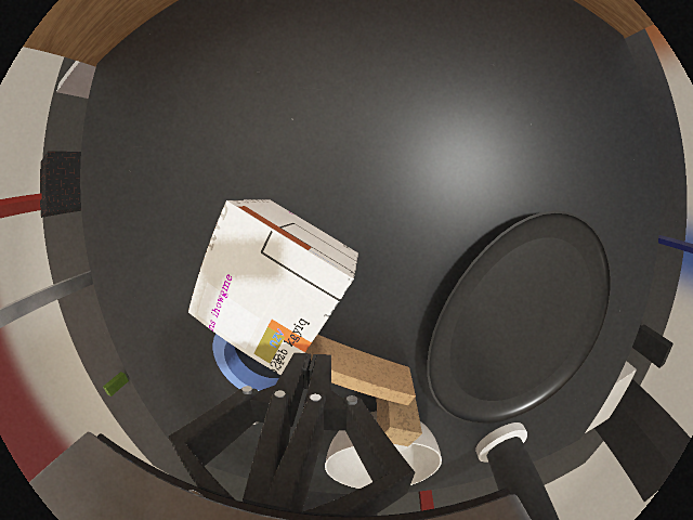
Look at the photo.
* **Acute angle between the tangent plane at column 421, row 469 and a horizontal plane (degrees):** 85
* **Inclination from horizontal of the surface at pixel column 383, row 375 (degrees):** 90
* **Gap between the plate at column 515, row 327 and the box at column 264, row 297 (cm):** 9
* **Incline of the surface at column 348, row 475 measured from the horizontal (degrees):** 85
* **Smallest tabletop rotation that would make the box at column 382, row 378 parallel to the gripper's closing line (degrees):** 21
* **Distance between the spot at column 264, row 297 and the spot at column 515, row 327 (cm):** 25
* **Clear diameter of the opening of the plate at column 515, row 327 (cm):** 27
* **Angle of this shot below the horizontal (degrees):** 76
